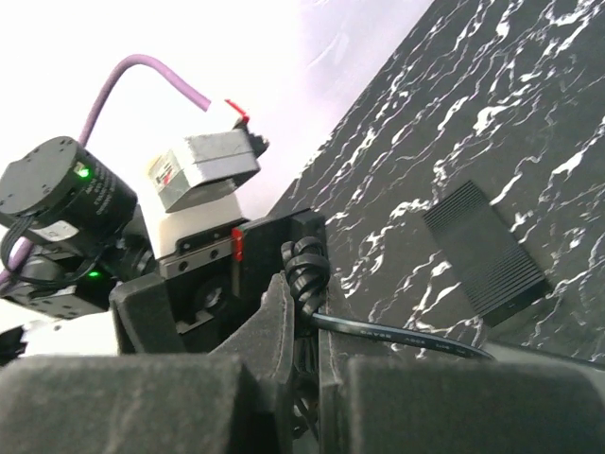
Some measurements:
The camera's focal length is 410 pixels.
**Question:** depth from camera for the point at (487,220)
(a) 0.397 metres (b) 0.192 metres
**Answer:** a

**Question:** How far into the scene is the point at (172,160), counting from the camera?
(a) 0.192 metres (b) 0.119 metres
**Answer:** a

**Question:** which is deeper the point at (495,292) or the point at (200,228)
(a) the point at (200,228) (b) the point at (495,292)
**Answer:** b

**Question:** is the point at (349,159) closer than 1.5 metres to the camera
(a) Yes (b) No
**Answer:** a

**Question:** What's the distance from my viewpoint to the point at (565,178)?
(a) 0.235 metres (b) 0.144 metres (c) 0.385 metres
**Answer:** c

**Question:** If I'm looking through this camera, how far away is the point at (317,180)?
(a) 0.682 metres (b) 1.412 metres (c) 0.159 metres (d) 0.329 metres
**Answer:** a

